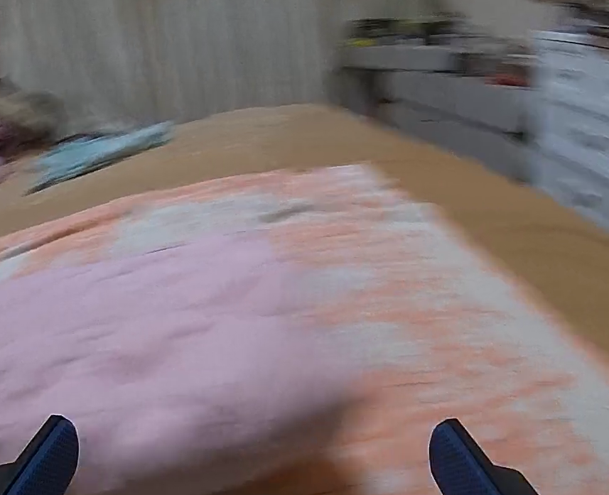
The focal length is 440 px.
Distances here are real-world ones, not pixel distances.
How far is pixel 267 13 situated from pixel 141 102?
3.370 feet

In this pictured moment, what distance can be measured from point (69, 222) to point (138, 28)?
2.22m

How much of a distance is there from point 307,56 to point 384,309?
108.30 inches

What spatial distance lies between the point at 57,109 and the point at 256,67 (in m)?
1.35

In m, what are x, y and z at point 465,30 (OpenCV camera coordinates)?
(0.902, -1.206, 2.081)

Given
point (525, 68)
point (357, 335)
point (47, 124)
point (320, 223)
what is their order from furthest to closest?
point (47, 124)
point (525, 68)
point (320, 223)
point (357, 335)

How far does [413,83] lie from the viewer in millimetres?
2101

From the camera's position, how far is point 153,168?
1.12m

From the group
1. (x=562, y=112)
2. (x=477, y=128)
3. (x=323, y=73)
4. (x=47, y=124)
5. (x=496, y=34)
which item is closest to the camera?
(x=562, y=112)

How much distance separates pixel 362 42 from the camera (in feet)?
8.85

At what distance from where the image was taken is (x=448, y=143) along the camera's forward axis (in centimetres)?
187.6

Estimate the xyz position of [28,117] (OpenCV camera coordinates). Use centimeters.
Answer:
(-154.6, -80.4, 206.7)

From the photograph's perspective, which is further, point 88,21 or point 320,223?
point 88,21

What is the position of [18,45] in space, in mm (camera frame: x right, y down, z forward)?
(-1804, -1415, 2192)

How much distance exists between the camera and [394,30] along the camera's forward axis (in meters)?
2.69

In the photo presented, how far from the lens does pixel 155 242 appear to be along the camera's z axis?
0.63 meters

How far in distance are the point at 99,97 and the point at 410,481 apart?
2925mm

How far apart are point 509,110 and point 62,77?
2581mm

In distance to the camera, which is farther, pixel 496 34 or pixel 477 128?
pixel 496 34

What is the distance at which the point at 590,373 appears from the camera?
1.098ft

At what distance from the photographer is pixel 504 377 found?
340mm

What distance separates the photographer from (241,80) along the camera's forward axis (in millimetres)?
2779

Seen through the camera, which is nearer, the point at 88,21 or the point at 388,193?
the point at 388,193
